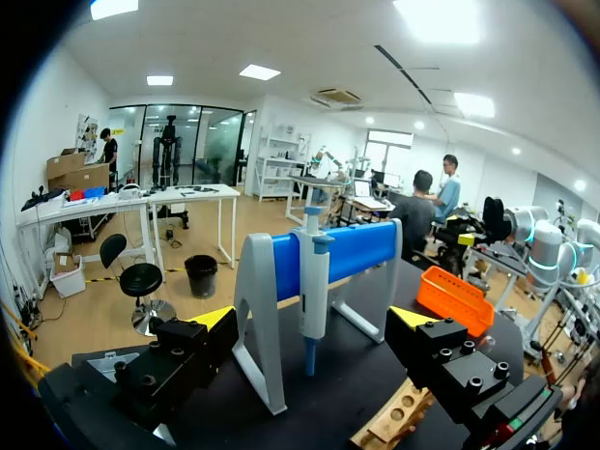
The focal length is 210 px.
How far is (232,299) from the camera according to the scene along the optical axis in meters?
1.52

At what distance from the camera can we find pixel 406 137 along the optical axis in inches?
190.85

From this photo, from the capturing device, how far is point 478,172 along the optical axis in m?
3.34

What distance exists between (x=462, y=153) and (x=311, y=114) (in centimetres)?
395.1

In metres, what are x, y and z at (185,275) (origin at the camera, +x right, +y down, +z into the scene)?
(-1.073, 0.459, 1.670)

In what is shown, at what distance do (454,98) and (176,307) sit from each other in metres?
4.19

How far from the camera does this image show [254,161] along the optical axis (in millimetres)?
4645

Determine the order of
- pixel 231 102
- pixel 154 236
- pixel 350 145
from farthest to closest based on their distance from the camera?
pixel 350 145
pixel 231 102
pixel 154 236

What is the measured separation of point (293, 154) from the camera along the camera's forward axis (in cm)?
487.3

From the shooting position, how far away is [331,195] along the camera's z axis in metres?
4.48

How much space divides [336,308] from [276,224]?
285.4 centimetres

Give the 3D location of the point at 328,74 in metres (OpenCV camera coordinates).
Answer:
(0.419, -2.491, 2.702)

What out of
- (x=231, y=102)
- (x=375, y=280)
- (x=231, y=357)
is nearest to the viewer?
(x=231, y=357)

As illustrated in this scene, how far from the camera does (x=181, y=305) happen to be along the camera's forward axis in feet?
4.31

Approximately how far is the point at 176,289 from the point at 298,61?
3.27 m

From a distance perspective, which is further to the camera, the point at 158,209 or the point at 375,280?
the point at 158,209

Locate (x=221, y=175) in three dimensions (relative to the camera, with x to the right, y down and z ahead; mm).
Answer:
(-2239, -1433, 5463)

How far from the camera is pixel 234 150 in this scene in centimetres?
539.5

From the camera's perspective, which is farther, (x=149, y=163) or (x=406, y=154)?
(x=406, y=154)

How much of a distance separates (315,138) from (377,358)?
538.9cm

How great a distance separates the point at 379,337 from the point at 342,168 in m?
2.66

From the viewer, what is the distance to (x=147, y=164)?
4.04 metres

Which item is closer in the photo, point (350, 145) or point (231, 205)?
point (231, 205)
